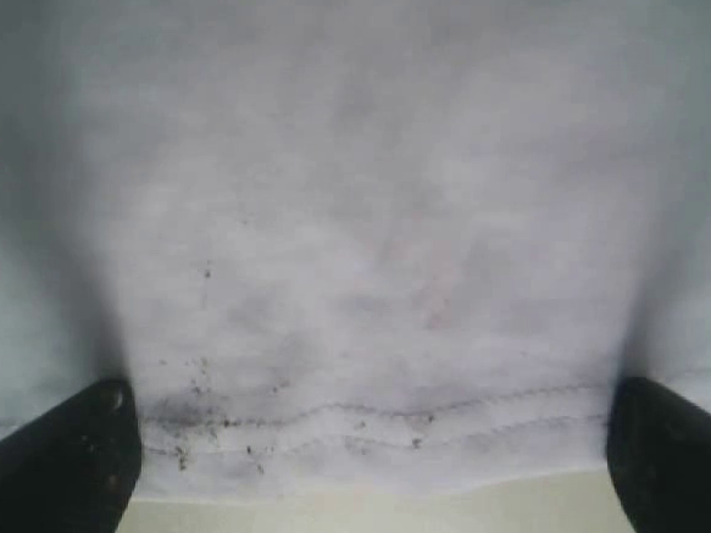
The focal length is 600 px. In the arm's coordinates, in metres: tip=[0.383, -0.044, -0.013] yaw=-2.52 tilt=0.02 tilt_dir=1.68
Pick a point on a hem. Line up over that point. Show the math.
Hem: at (373, 427)
Going straight down, the gripper lands at: (379, 426)
Offset right in the picture ~ -0.001 m
Offset up in the picture ~ 0.000 m
Picture right, in the arm's axes = (cos(yaw), sin(yaw)) = (cos(-2.52), sin(-2.52)) = (-0.813, -0.582)
Picture up, in the arm's axes = (-sin(yaw), cos(yaw)) = (0.582, -0.813)
Move = offset right * picture right + offset up * picture up = -0.001 * (-0.813, -0.582) + 0.000 * (0.582, -0.813) = (0.001, 0.001) m
Target = tip + move = (0.383, -0.044) + (0.001, 0.001) = (0.384, -0.043) m
Length of the move = sqrt(0.001**2 + 0.001**2) = 0.001 m
Lined up to begin with (within 0.02 m)? 0.001 < 0.02, so yes
